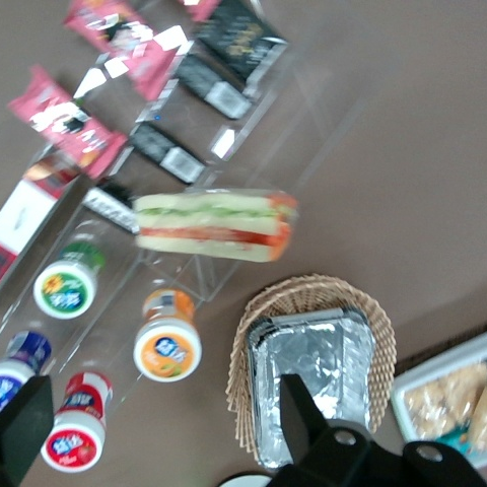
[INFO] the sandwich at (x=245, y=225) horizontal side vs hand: right
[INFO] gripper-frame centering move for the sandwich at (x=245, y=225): 4.5 cm right, then 5.0 cm up
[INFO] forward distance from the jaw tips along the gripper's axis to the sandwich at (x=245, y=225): 13.4 cm
